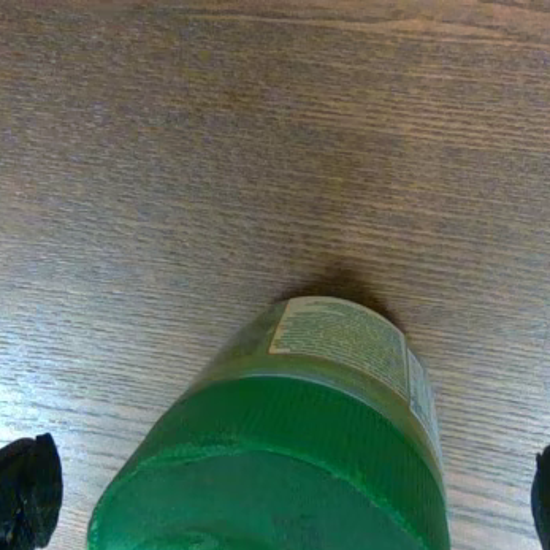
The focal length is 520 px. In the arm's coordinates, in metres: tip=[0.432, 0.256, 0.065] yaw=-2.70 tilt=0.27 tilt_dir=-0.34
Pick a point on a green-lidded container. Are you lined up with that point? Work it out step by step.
Green-lidded container: at (278, 477)
Spot straight below the gripper: (284, 472)
Offset right in the picture ≈ 0.002 m
Offset up in the picture ≈ 0.009 m
Picture right, in the arm's axes = (cos(yaw), sin(yaw)) = (cos(-2.70), sin(-2.70)) = (-0.904, -0.427)
Picture up, in the arm's axes = (-sin(yaw), cos(yaw)) = (0.427, -0.904)
Move = offset right * picture right + offset up * picture up = 0.002 * (-0.904, -0.427) + 0.009 * (0.427, -0.904) = (0.002, -0.009) m
Goal = tip + move = (0.432, 0.256) + (0.002, -0.009) = (0.434, 0.247) m
Distance to move = sqrt(0.002^2 + (-0.009)^2) = 0.009 m
Lined up (within 0.02 m)? 0.009 < 0.02, so yes
